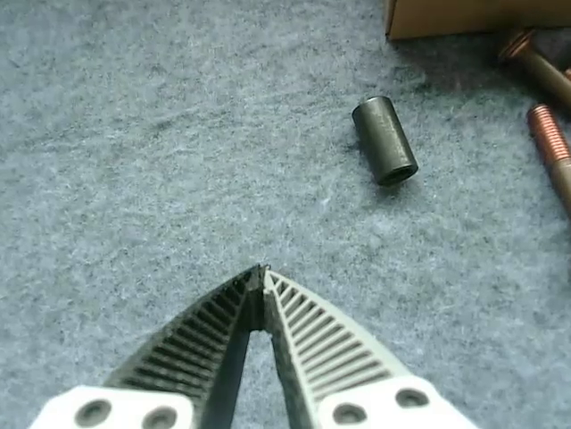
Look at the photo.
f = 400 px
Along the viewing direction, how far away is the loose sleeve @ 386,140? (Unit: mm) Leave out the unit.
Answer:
164
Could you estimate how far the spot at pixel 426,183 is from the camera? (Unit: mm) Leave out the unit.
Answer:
172
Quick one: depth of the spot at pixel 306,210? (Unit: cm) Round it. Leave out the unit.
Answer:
18
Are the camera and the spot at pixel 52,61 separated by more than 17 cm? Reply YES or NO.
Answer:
YES
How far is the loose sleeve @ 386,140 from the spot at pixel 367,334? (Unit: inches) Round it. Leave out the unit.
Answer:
4
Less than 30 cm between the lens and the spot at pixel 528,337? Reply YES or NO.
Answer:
YES
